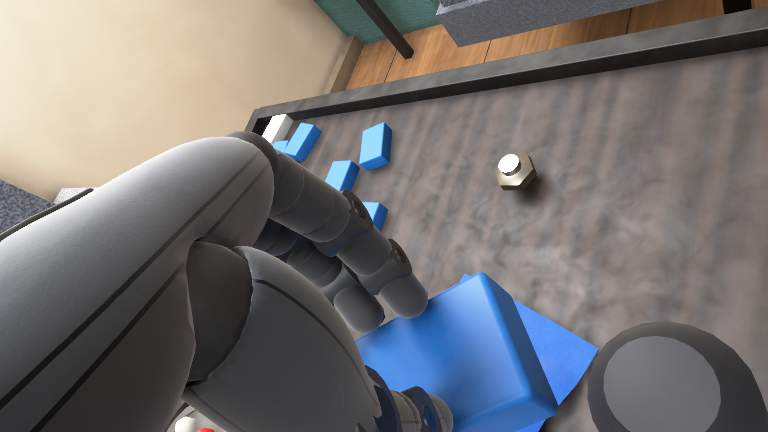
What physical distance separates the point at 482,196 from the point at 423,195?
0.108 m

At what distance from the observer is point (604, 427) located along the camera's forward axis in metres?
0.144

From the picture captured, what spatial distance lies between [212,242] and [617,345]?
0.390 feet

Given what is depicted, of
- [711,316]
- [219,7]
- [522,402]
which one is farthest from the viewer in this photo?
[219,7]

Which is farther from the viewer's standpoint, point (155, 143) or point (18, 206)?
point (155, 143)

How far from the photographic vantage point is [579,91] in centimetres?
71.0

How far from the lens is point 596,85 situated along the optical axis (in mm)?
698

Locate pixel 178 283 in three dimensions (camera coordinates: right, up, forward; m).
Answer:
(-0.031, -0.010, 0.076)

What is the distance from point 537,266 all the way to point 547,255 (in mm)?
18

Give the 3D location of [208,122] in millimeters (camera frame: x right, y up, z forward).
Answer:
(-697, 371, 1984)

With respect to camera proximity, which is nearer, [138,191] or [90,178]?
[138,191]

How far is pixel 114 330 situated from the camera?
0.207 ft

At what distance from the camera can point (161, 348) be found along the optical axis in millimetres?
68

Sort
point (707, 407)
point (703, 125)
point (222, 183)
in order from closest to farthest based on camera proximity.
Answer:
point (222, 183), point (707, 407), point (703, 125)

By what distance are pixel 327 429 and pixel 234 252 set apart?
0.125ft

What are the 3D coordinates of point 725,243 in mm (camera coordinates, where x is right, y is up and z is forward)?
(350, -28, 512)

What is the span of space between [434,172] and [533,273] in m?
0.255

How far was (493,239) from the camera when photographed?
26.84 inches

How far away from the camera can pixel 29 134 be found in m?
1.539

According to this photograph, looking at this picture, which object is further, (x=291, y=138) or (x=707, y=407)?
(x=291, y=138)

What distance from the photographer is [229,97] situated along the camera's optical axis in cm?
205.1

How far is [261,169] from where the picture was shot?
0.119m

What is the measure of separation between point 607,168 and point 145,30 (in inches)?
68.32
